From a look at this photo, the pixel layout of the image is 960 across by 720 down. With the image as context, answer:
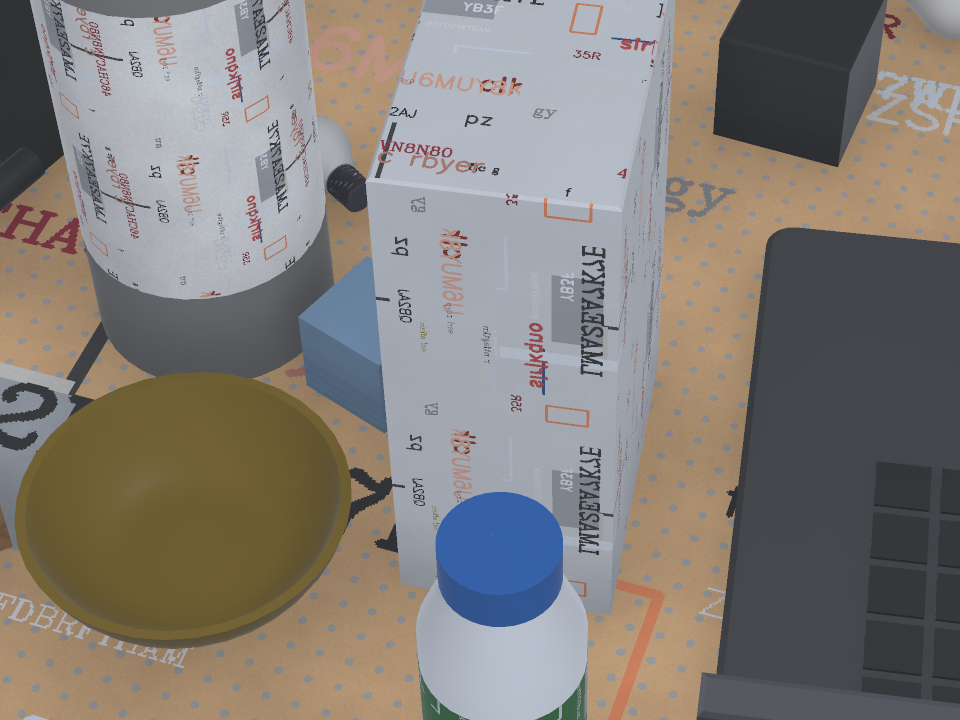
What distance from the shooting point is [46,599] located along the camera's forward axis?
675 mm

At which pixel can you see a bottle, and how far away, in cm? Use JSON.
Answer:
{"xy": [502, 618], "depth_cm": 54.1}

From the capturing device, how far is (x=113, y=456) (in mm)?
690

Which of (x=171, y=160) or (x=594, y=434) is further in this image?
(x=171, y=160)

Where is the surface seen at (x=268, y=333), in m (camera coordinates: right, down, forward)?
(-0.065, -0.008, 0.717)

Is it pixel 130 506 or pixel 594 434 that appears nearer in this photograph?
pixel 594 434

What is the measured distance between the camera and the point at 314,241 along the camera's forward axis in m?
0.713

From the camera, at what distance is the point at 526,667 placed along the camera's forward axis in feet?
1.811

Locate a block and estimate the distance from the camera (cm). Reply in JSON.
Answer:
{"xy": [798, 74], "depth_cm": 76.0}

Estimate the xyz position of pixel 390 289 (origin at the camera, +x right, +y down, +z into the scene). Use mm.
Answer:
(-22, -18, 577)

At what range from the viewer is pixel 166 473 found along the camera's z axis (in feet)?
2.282

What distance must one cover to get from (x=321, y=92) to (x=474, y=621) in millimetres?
317

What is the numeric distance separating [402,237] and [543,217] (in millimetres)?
37

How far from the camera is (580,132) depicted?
0.558 m

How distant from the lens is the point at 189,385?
69.0 cm

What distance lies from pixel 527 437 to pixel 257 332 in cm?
13.4

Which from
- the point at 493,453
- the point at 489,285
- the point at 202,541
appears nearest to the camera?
the point at 489,285

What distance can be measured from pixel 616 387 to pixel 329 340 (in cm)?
13.6

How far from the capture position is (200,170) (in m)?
0.657
